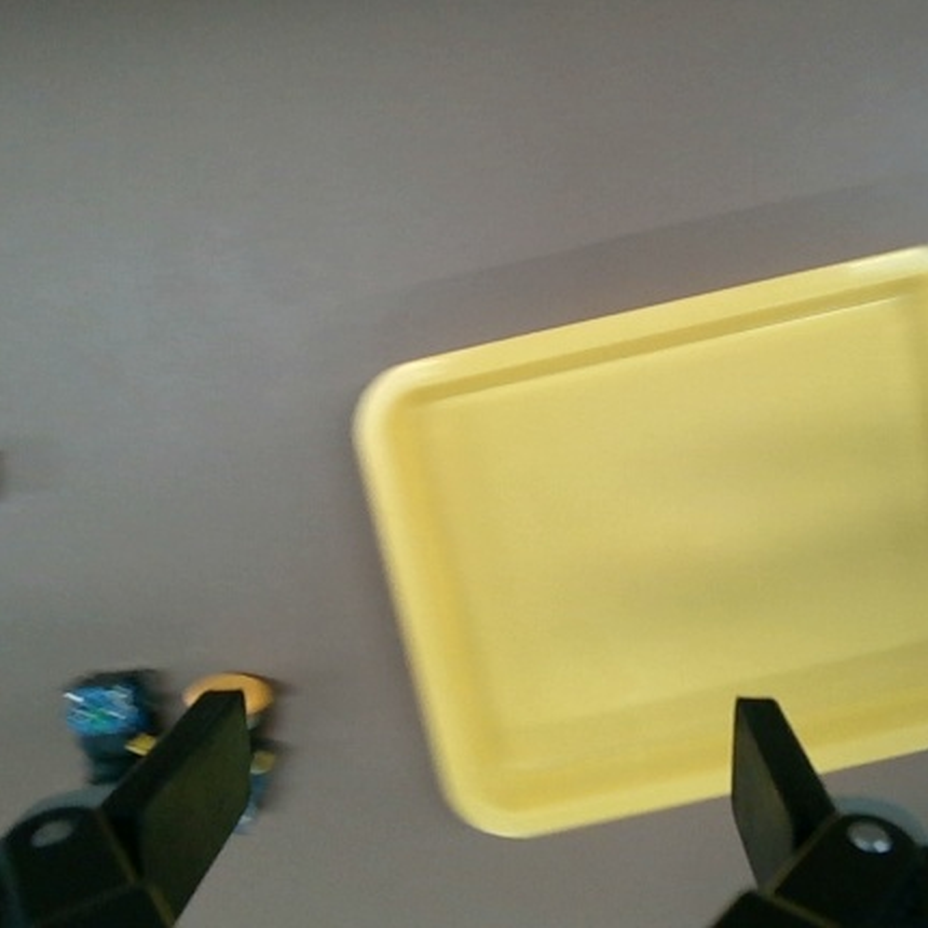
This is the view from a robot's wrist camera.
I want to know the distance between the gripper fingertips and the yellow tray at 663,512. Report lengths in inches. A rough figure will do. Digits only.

12

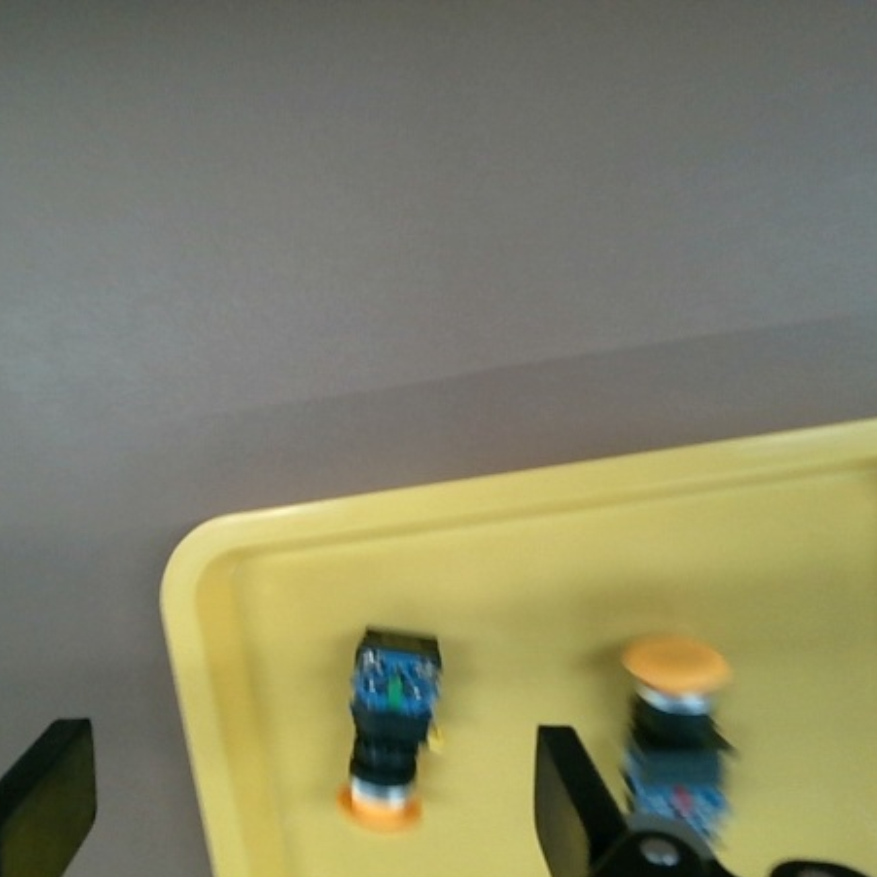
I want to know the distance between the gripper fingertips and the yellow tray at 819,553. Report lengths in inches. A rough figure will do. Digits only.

10

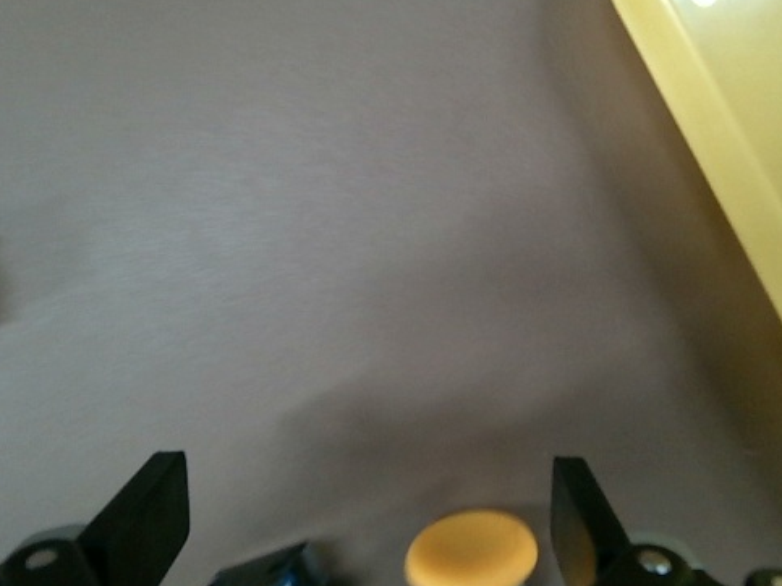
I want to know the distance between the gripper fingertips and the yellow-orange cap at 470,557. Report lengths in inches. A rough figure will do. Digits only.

2

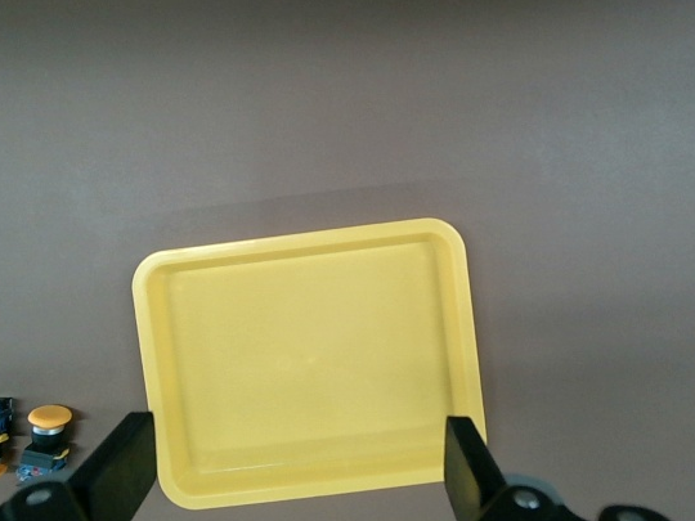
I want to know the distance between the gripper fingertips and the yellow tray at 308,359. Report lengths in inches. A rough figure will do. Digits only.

14

